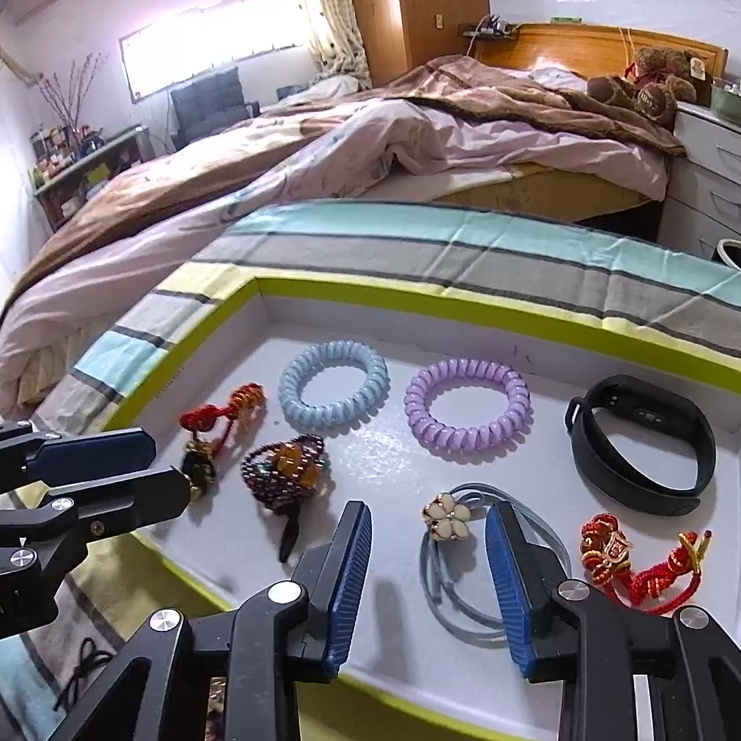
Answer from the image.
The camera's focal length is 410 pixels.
Operator: depth check: the white nightstand at pixel x=740, y=183 vs the striped cloth at pixel x=684, y=315, which is farther
Format: JSON
Robot: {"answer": "white nightstand"}
Operator: Measure the width of the white flower charm at pixel x=448, y=518 from the image. Give it in inches. Format: JSON
Robot: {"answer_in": 0.6}
Operator: Please determine how far apart the striped cloth at pixel x=684, y=315 and the black wristband at pixel x=640, y=402 are. Give it in inches. Format: JSON
Robot: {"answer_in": 4.1}
